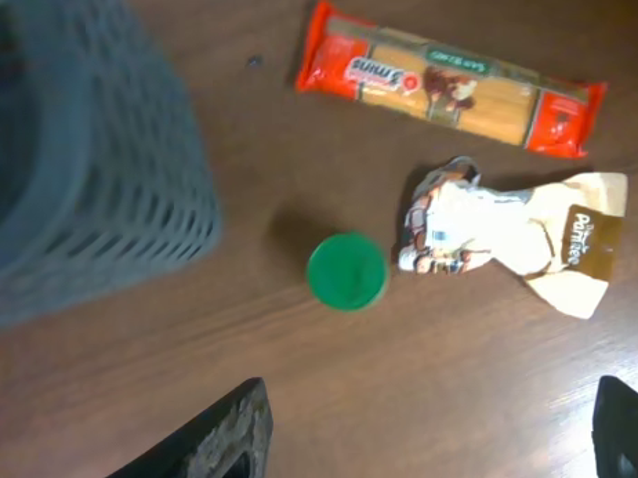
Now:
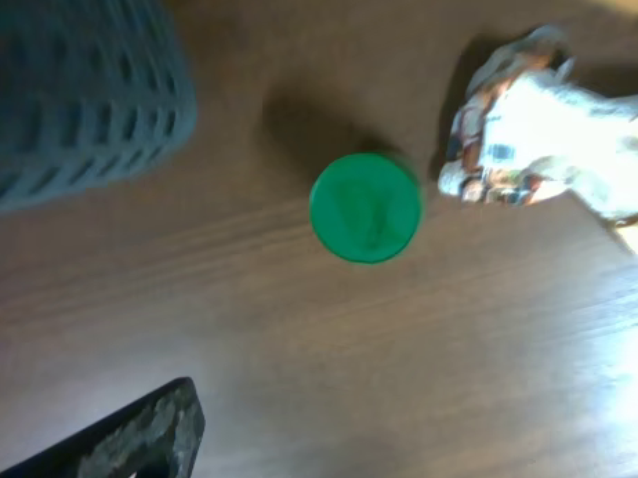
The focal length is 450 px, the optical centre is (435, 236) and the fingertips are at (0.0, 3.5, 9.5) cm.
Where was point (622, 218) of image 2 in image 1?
[532, 274]
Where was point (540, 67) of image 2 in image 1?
[458, 177]
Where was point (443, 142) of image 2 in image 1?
[399, 235]
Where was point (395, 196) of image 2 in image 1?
[367, 262]
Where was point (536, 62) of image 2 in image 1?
[455, 175]
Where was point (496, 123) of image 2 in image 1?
[433, 216]
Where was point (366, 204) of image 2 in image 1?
[348, 267]
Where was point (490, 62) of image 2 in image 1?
[426, 180]
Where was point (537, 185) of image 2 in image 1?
[469, 257]
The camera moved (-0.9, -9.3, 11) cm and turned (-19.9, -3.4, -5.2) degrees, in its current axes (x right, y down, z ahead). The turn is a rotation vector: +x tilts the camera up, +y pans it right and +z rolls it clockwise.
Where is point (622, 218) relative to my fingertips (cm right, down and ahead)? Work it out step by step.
Same point in image 1: (532, 274)
Lens distortion: small
With the camera's turn undone = (532, 274) rotated by (19.9, 3.4, 5.2) degrees = (567, 125)
Disparity in y = 125 − 218 = -93 px
Pixels from centre = 125 − 236 = -111 px
Depth = (focal length × move down − pixels from centre × move ahead) / disparity = (450 × (-9.3) − (-111) × 11) / (-93) = (-4185 − (-1221)) / (-93) = -2964 / (-93) = 31.9 cm
Right of the camera = (x − centre x) × depth / focal length = (622 − 435) × 31.9 / 450 = 13.3 cm
Down from the camera = (y − centre y) × depth / focal length = (218 − 236) × 31.9 / 450 = -1.3 cm
From the fingertips = (right, down, depth) − fingertips = (13.3, -1.3, 31.9) − (0.0, 3.5, 9.5) = (13.3, -4.8, 22.4) cm
Between the fingers? no
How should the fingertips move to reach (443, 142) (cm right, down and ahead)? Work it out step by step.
Same point in image 1: (399, 235)
Lens distortion: small
With the camera's turn undone = (399, 235) rotated by (19.9, 3.4, 5.2) degrees = (432, 70)
Disparity in y = 70 − 142 = -72 px
Pixels from centre = 70 − 236 = -166 px
Depth = (focal length × move down − pixels from centre × move ahead) / disparity = (450 × (-9.3) − (-166) × 11) / (-72) = (-4185 − (-1826)) / (-72) = -2359 / (-72) = 32.8 cm
Right of the camera = (x − centre x) × depth / focal length = (443 − 435) × 32.8 / 450 = 0.6 cm
Down from the camera = (y − centre y) × depth / focal length = (142 − 236) × 32.8 / 450 = -6.9 cm
From the fingertips = (right, down, depth) − fingertips = (0.6, -6.9, 32.8) − (0.0, 3.5, 9.5) = (0.6, -10.4, 23.3) cm
Between the fingers? no
